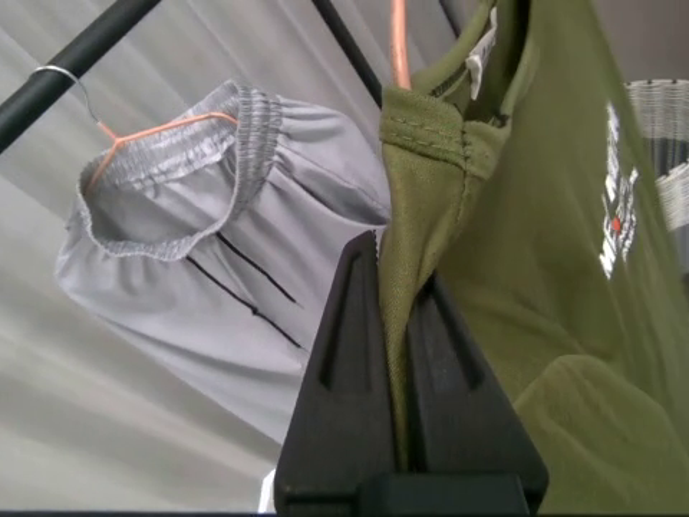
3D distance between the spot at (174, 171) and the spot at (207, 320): 0.205 m
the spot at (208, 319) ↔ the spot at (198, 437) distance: 0.754 m
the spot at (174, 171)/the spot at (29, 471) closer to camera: the spot at (174, 171)
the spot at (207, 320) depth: 0.598 m
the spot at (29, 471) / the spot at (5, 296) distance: 0.368 m
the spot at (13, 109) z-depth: 0.395 m
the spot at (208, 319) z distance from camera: 0.596 m
